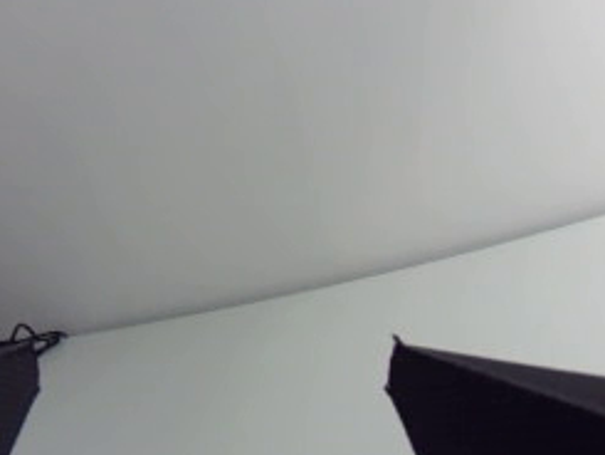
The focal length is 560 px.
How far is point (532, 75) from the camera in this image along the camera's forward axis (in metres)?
0.754

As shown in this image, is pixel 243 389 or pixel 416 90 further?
pixel 416 90

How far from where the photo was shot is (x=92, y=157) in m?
0.755

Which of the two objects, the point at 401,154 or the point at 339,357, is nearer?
the point at 339,357

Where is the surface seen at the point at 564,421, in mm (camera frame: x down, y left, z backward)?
(24, -34, -63)

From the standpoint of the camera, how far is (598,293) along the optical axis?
21.51 inches

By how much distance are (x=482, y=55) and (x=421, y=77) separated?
0.329 ft

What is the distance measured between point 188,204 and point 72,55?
272 millimetres

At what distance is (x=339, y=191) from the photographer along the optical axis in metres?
0.782

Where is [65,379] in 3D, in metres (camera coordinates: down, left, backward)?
(0.197, 0.296, -0.651)

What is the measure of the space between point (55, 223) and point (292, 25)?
0.448m

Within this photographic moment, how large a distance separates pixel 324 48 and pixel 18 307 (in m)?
0.613

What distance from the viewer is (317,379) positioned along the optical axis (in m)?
0.530

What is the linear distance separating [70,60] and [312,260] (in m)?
0.450

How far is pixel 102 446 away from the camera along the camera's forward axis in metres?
0.473

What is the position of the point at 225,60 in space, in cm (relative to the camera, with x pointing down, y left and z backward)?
(-22.6, 10.0, -73.5)

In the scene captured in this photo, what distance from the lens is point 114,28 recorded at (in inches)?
28.18

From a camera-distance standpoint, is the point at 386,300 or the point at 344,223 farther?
the point at 344,223

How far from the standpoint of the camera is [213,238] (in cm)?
79.0

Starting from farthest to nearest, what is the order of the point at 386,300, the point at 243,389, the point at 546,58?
the point at 546,58 > the point at 386,300 > the point at 243,389

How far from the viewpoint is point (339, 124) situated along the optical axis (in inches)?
29.96

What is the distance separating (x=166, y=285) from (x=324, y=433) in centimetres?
43.6

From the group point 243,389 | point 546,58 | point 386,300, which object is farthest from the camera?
point 546,58
